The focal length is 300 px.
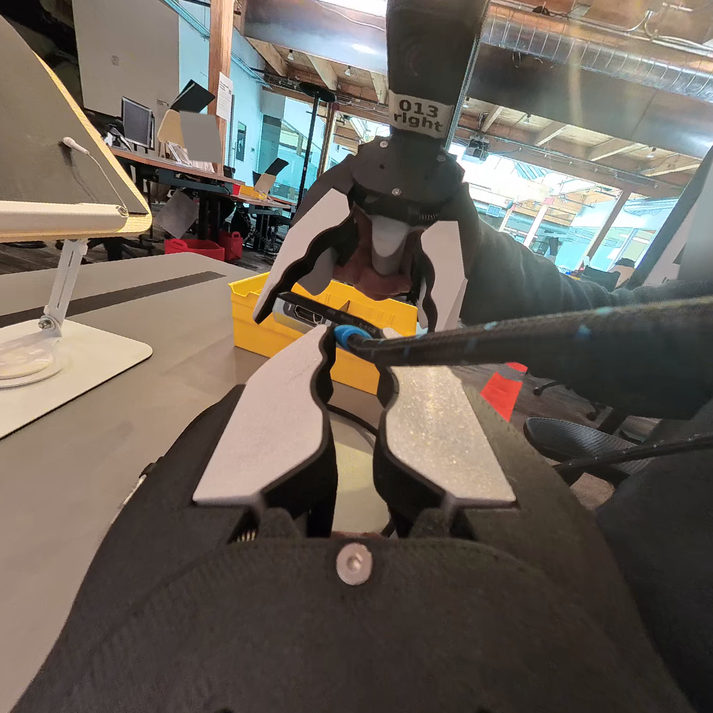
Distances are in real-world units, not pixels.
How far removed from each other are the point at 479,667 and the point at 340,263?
0.742 feet

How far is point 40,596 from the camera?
17.9 cm

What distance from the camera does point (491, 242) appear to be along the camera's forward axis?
28.7 centimetres

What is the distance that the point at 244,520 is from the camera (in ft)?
0.198

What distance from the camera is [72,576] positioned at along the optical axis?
190mm

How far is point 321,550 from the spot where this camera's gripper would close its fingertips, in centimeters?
10.2

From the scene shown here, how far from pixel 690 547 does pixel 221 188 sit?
3239mm

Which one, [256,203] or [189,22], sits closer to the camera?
[256,203]

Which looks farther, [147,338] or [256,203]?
[256,203]

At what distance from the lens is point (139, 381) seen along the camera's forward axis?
0.361 metres

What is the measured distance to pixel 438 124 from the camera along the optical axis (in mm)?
188

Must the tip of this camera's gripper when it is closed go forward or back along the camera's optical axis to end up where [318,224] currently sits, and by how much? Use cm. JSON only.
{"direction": "forward", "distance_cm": 5.0}

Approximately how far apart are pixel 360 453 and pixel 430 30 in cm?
33.8

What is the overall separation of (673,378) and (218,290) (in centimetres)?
75.8

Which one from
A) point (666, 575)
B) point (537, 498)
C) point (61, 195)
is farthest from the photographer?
point (61, 195)

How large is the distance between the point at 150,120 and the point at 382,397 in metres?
3.883

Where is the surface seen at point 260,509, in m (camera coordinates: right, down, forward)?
(-0.020, 0.032, 0.062)

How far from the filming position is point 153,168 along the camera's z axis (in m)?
2.055

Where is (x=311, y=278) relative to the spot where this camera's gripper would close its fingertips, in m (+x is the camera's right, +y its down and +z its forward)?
(-0.033, -0.047, 0.078)

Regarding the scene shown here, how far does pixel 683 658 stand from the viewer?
165 millimetres

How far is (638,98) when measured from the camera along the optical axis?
314.6cm

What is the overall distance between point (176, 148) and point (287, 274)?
2.964m

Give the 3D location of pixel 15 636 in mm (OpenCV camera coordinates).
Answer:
(-185, 152, 162)

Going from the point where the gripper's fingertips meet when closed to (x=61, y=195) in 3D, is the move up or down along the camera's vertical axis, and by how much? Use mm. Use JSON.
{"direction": "up", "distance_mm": 148}

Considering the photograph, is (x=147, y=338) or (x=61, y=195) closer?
(x=61, y=195)

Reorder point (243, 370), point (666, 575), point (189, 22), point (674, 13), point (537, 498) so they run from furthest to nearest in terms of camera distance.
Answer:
point (189, 22)
point (674, 13)
point (243, 370)
point (666, 575)
point (537, 498)

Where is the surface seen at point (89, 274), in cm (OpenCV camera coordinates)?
(-52.4, -16.0, 58.7)
